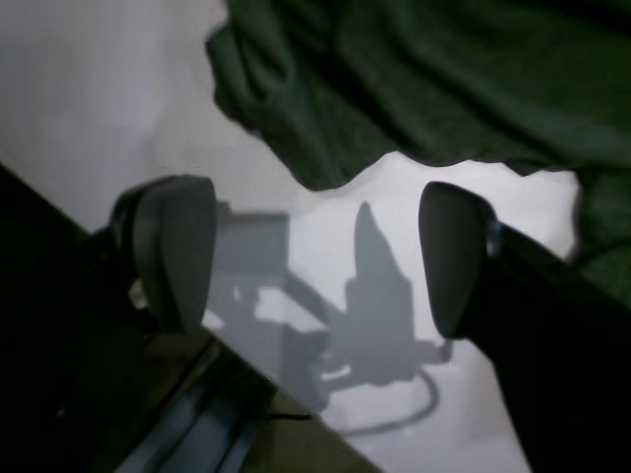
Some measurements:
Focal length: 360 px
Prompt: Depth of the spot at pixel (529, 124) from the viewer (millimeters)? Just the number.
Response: 154

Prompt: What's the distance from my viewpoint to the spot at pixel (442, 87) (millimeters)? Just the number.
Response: 160

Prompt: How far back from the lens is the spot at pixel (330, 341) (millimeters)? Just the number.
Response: 185

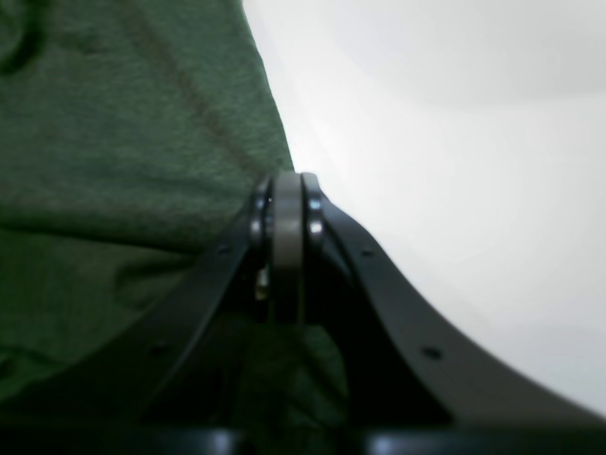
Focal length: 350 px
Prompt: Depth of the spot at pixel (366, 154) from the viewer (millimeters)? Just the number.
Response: 170

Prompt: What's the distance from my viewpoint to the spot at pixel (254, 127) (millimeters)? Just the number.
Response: 151

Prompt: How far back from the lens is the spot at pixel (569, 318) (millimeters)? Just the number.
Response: 168

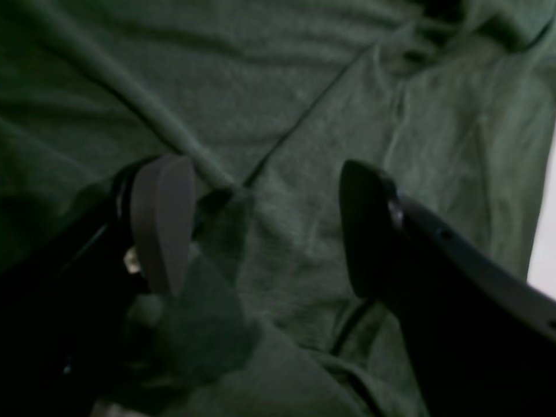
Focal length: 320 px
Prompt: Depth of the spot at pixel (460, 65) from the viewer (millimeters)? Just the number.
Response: 232

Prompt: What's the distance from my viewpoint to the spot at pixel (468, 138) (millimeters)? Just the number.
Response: 242

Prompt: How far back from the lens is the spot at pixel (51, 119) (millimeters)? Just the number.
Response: 129

